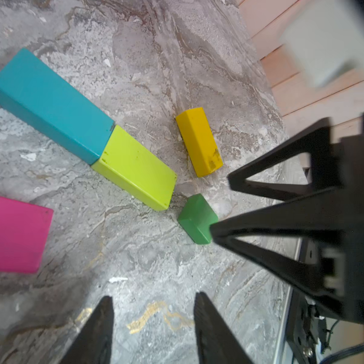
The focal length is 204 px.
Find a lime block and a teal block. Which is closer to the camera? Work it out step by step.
Lime block: pixel (136, 167), depth ≈ 13.7 cm
Teal block: pixel (51, 104), depth ≈ 10.9 cm
Depths: 10.9 < 13.7
Answer: teal block
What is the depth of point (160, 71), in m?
0.197
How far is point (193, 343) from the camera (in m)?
0.159
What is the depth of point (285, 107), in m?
0.481
